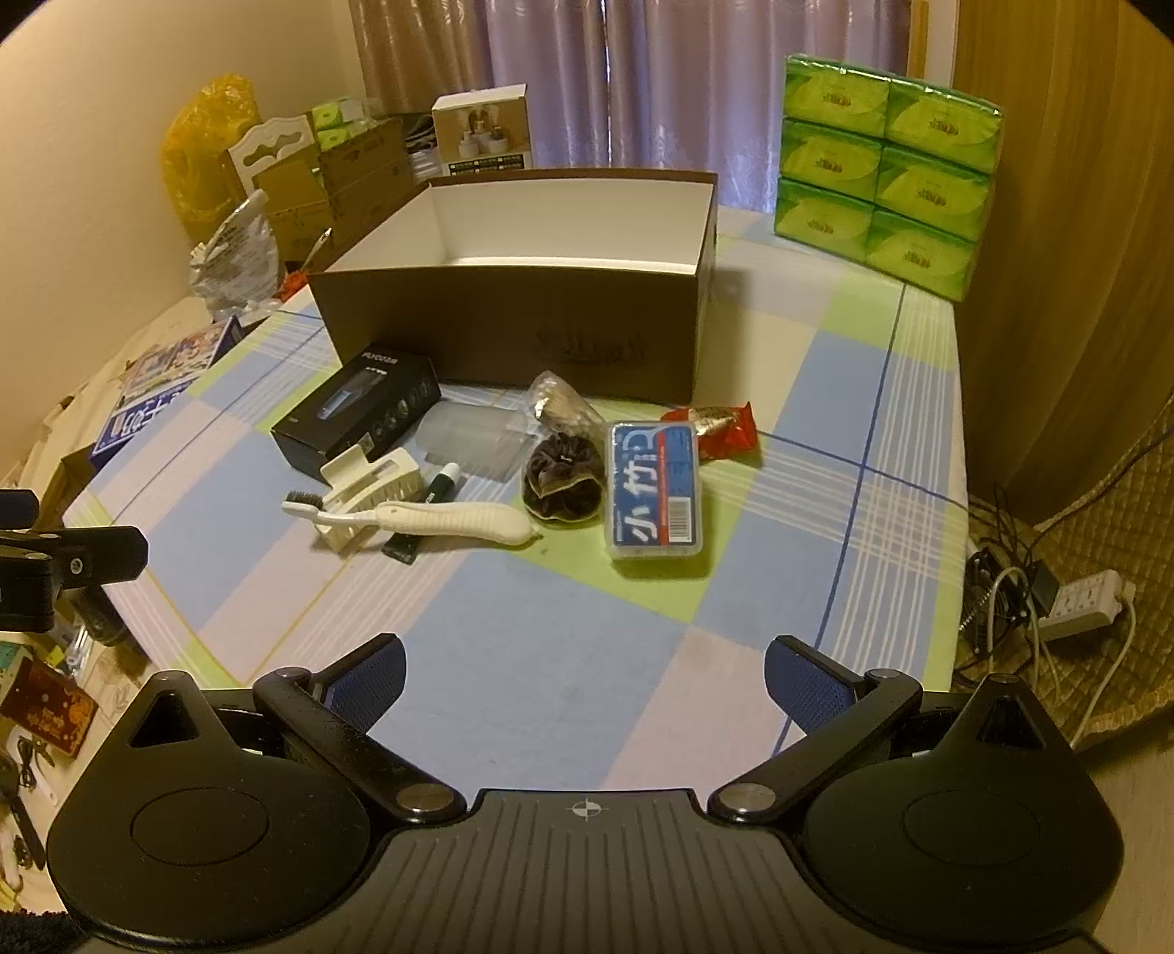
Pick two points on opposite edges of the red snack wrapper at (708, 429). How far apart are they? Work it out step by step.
Physical span ≈ 3.8 cm
Endpoints: (707, 407), (711, 459)
Span in the image = sqrt((711 - 707)^2 + (459 - 407)^2) = 52 px
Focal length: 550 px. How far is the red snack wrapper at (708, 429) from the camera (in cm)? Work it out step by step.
Depth = focal length * physical span / span in the image = 550 * 3.8 / 52 = 40.2 cm
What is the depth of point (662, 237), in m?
0.552
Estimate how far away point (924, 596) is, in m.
0.305
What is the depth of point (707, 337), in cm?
48.9
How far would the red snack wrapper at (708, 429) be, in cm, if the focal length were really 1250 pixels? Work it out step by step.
Depth = focal length * physical span / span in the image = 1250 * 3.8 / 52 = 91.3 cm
